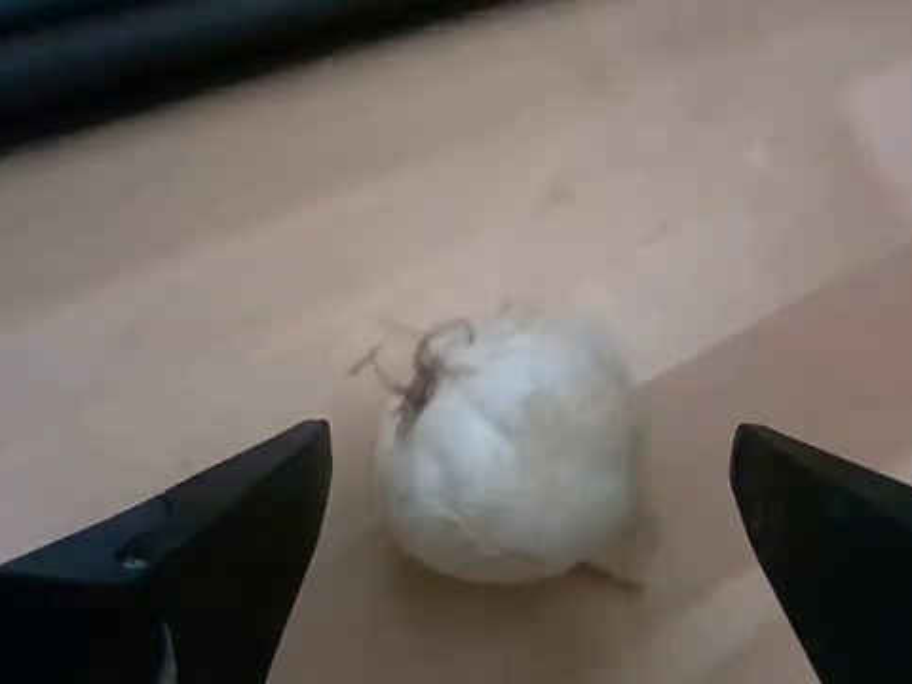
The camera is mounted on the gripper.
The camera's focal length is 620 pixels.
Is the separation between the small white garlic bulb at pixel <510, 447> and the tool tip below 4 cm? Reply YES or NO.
YES
